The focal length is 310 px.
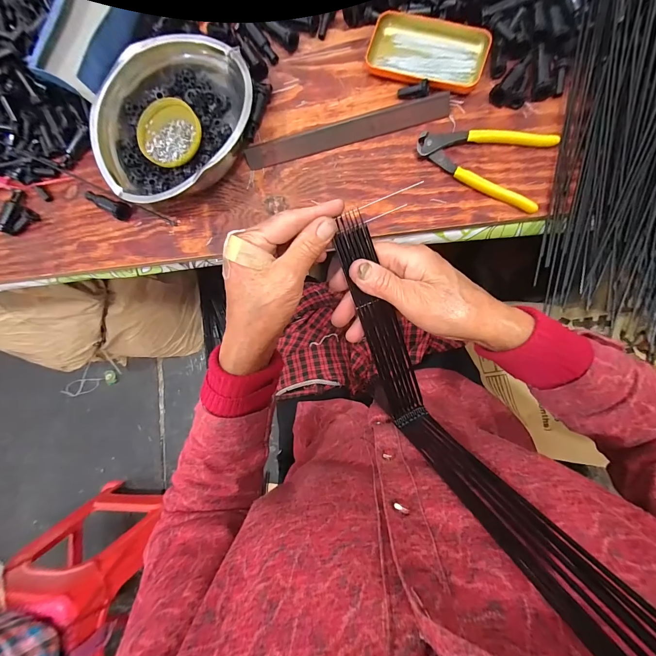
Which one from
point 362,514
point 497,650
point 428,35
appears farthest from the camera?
point 428,35

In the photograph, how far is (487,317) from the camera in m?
0.238

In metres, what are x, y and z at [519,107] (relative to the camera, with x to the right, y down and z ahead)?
(0.241, -0.276, 0.395)

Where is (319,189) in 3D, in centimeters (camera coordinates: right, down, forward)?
(-1.1, -18.4, 42.1)

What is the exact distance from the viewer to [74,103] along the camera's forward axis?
1.474 ft

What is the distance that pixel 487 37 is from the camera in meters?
0.393

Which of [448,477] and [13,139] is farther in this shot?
[13,139]

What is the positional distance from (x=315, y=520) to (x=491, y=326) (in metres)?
0.186

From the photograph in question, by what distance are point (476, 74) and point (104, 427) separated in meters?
1.613

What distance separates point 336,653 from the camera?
0.141m

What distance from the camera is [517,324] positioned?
9.39 inches

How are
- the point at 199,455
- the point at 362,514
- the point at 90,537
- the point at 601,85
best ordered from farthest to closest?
the point at 90,537 → the point at 601,85 → the point at 199,455 → the point at 362,514

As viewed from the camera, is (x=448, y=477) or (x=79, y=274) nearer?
(x=448, y=477)

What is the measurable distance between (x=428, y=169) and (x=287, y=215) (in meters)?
0.258

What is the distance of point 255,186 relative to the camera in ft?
1.414

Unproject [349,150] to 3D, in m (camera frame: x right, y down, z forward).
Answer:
(0.029, -0.236, 0.420)

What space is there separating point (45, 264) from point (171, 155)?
10.03 inches

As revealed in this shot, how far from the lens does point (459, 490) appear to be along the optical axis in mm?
214

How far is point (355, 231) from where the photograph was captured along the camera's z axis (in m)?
0.262

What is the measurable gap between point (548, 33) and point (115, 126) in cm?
55.8

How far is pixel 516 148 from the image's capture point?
1.292ft

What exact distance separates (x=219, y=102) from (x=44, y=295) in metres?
0.659

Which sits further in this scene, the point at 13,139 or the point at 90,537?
the point at 90,537
